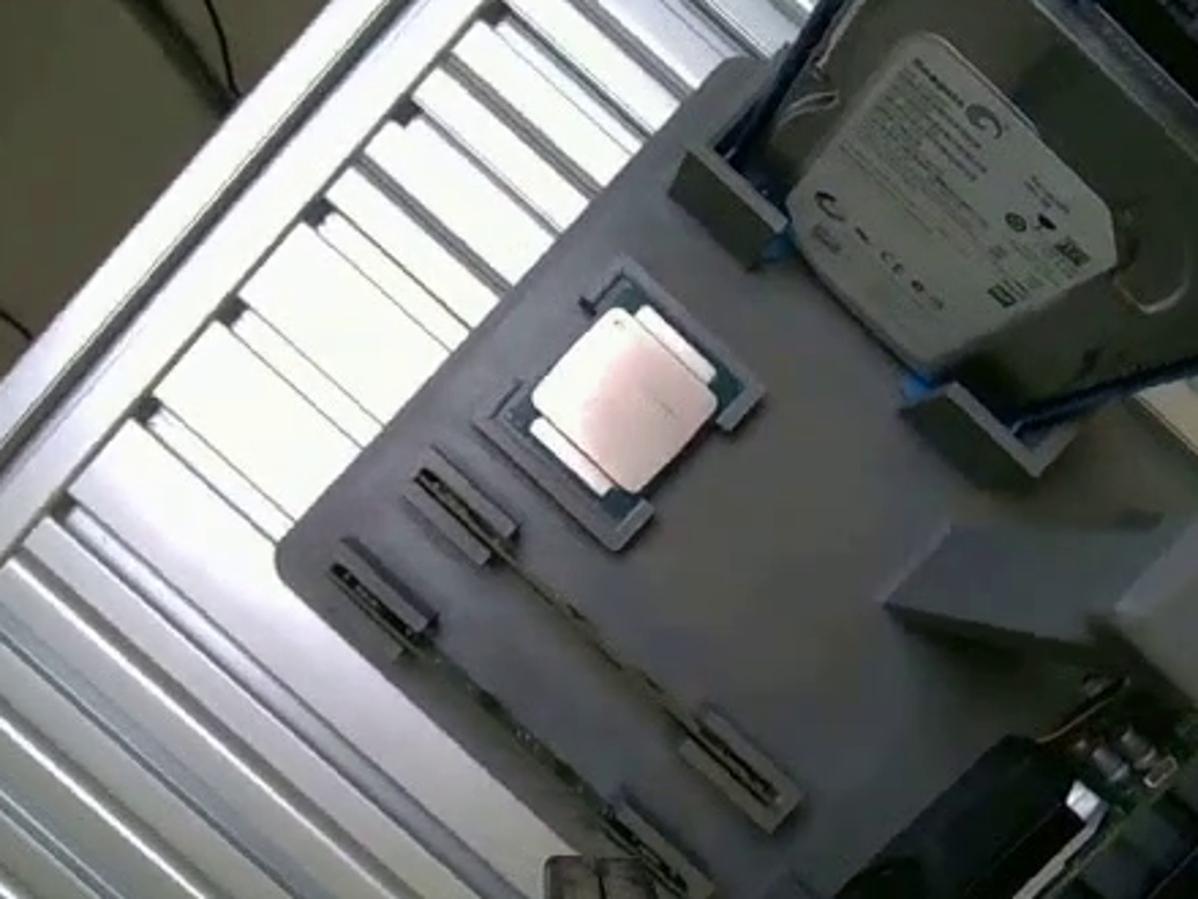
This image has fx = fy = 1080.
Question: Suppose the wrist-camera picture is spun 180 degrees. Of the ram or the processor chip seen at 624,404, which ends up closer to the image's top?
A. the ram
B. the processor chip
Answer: A

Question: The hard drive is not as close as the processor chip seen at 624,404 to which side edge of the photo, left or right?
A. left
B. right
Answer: A

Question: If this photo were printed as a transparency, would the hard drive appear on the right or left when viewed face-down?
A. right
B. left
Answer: B

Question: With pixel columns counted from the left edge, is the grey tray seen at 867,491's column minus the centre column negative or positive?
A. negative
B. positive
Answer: B

